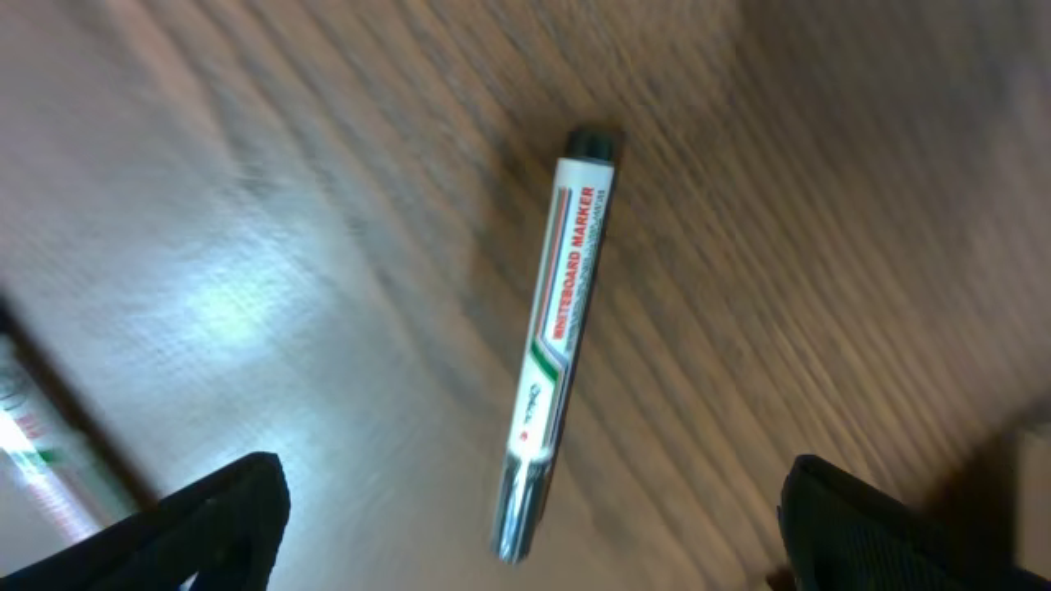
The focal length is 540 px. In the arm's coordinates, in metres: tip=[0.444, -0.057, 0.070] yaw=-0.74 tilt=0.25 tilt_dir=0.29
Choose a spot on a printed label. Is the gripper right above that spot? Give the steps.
Printed label: at (582, 178)
Spot straight below the gripper: (495, 342)
Error right in the picture ~ 0.021 m
Error up in the picture ~ 0.052 m
Picture right, in the arm's axes = (cos(yaw), sin(yaw)) = (cos(-0.74), sin(-0.74)) = (0.738, -0.674)
Picture up, in the arm's axes = (-sin(yaw), cos(yaw)) = (0.674, 0.738)
Move = error right * picture right + error up * picture up = 0.021 * (0.738, -0.674) + 0.052 * (0.674, 0.738) = (0.051, 0.024) m
Target = tip + move = (0.444, -0.057) + (0.051, 0.024) = (0.495, -0.033) m
Distance to move = sqrt(0.051**2 + 0.024**2) = 0.056 m
Lined up (within 0.02 m)? 0.056 >= 0.02, so no
